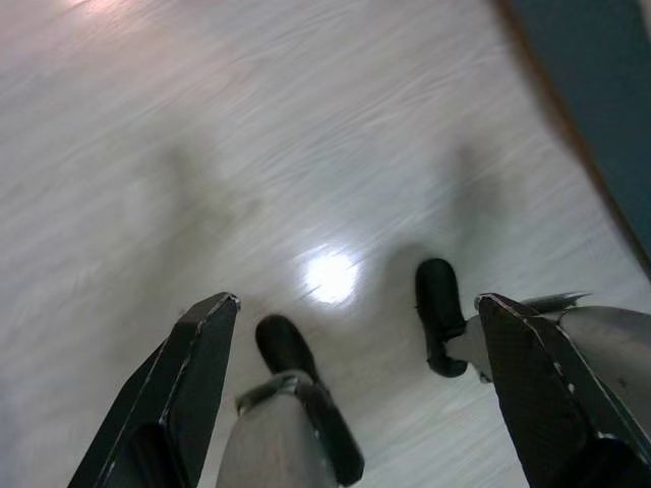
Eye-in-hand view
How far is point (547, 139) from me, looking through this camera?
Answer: Close to 69.9 cm.
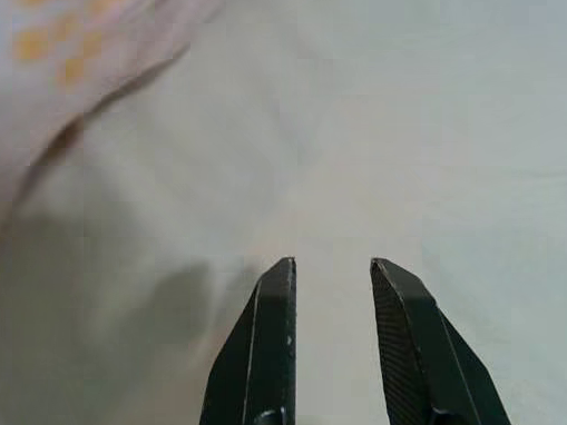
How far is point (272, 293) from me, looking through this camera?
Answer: Close to 8.6 cm.
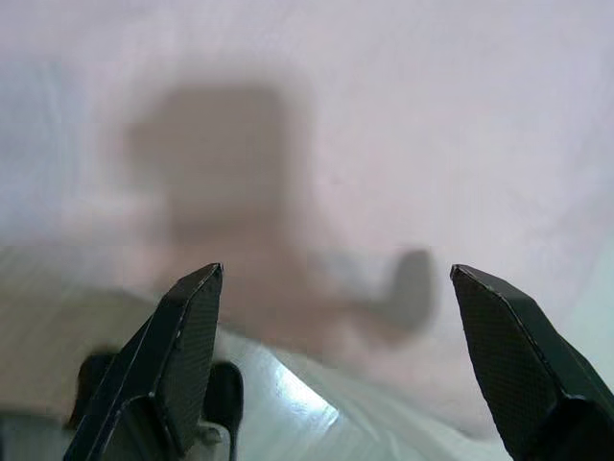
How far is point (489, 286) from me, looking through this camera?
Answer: Close to 9.1 cm.
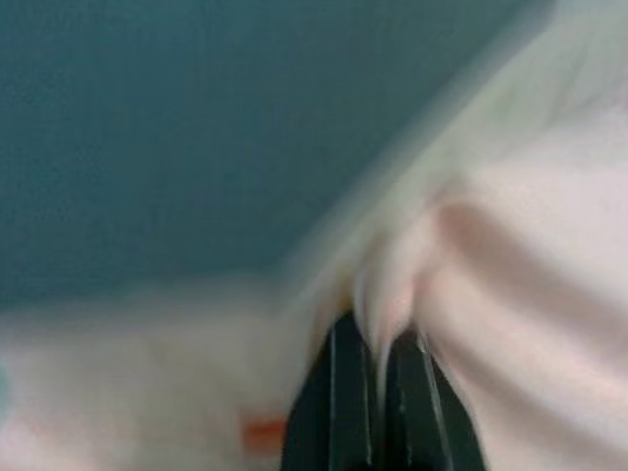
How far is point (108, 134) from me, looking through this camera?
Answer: Close to 23.1 cm.
